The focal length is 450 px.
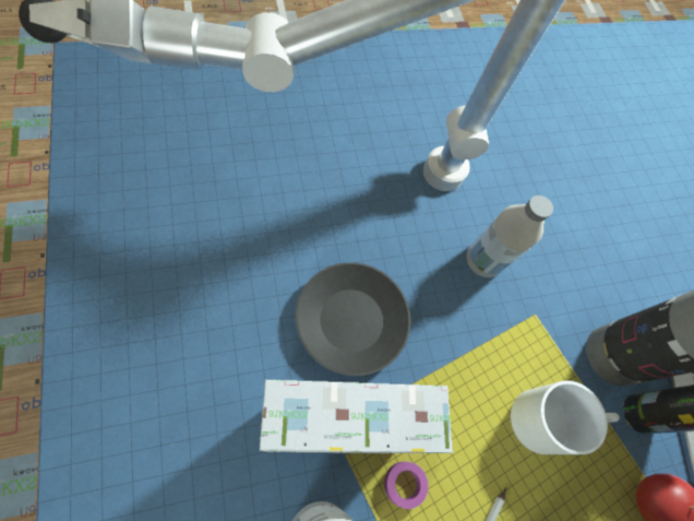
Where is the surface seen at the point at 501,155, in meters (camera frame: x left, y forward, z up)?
(-0.268, 0.783, 0.182)

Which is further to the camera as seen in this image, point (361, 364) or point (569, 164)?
point (569, 164)

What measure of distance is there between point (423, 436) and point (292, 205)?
1.352ft

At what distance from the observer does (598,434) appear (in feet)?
1.78

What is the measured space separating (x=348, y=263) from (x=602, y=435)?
0.38m

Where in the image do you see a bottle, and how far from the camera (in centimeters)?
(509, 236), 58.1 centimeters

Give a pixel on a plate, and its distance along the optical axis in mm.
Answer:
(353, 319), 626 mm

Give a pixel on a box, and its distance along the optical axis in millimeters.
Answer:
[355,417], 378 millimeters

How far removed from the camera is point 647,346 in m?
0.55

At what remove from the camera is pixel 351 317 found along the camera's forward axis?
62.7 cm

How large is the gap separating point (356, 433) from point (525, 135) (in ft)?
2.13

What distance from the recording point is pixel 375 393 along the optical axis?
388 millimetres

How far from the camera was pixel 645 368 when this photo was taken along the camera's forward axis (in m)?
0.57

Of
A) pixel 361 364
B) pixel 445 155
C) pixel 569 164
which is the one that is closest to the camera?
pixel 361 364

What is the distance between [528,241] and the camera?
0.58 m

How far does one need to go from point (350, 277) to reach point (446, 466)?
0.28 m

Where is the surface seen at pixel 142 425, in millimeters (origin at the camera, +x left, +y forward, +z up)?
(246, 542, -198)

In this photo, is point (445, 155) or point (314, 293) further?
point (445, 155)

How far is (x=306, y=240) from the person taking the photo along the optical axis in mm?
667

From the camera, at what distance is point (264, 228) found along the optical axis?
26.21 inches
